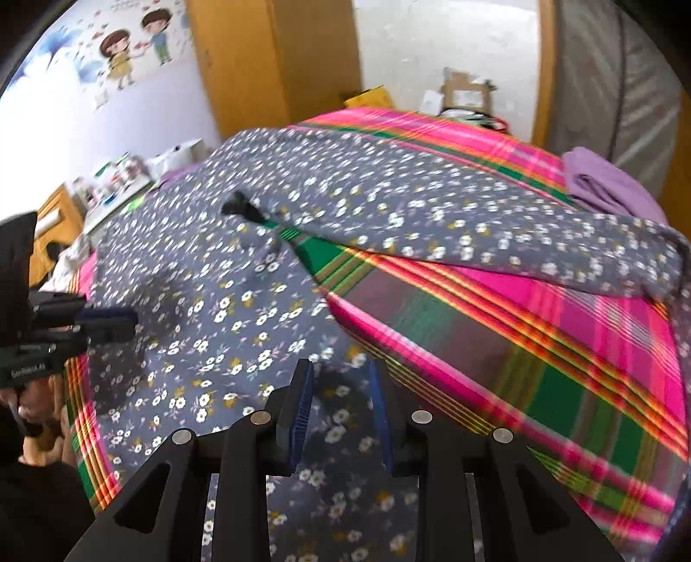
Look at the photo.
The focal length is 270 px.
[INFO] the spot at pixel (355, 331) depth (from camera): 16.0 centimetres
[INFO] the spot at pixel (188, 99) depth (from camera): 112.7 centimetres
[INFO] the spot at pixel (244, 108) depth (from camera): 104.3 centimetres
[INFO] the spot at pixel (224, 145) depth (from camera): 40.7 centimetres
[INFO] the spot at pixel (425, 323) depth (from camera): 15.6 centimetres
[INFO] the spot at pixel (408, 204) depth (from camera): 20.0 centimetres
